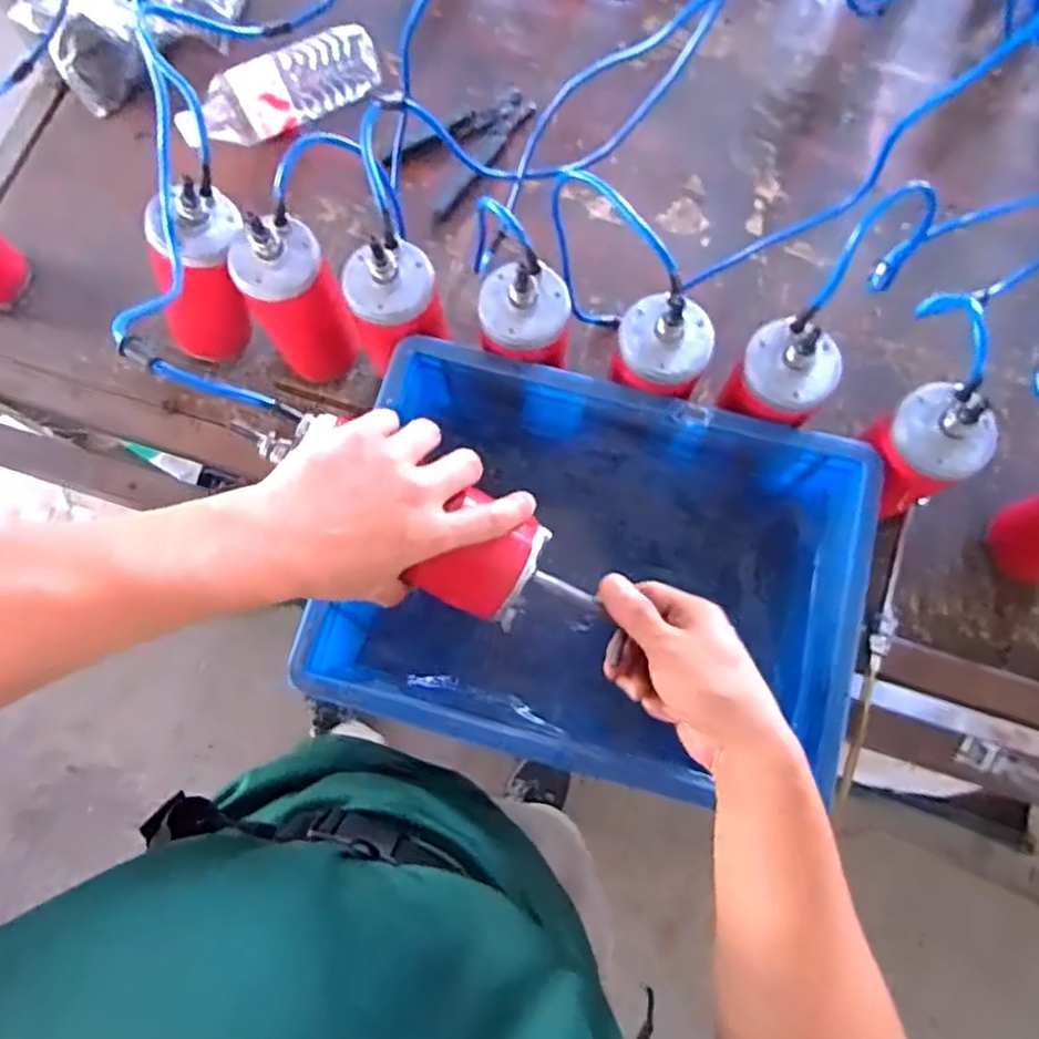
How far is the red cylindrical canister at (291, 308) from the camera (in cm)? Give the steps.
Edges: (249, 212), (334, 381)
Real span ≈ 17.5 cm
Span in the image = sqrt((334 - 249)^2 + (381 - 212)^2) = 189 px
Focal length ≈ 720 px
Distance = focal length * real span / span in the image = 720 * 17.5 / 189 = 66.7 cm
